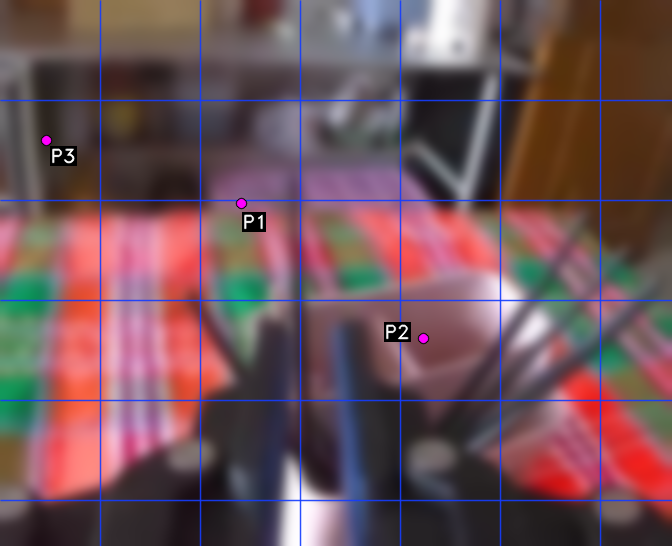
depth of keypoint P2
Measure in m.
Keypoint P2 sits about 0.33 meters away.

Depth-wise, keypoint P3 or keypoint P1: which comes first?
Keypoint P3 is closer to the camera.

